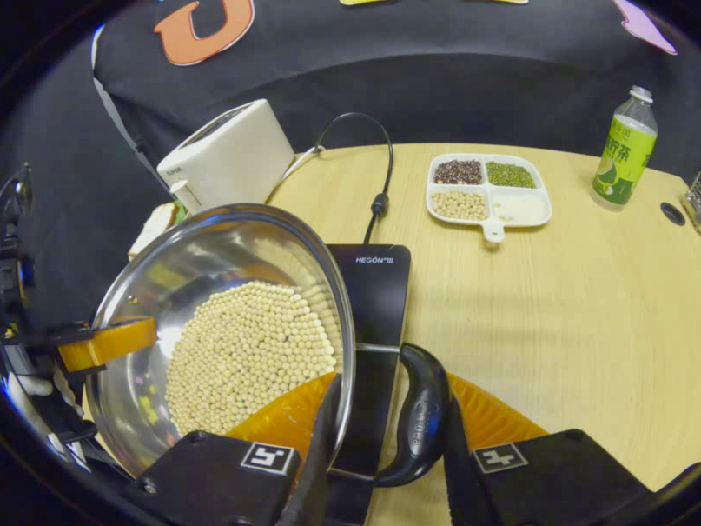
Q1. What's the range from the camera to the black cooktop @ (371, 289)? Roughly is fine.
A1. 23 centimetres.

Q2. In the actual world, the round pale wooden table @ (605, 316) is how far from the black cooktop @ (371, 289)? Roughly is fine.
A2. 25 centimetres.

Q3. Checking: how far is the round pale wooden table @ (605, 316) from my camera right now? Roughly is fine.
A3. 19 centimetres.

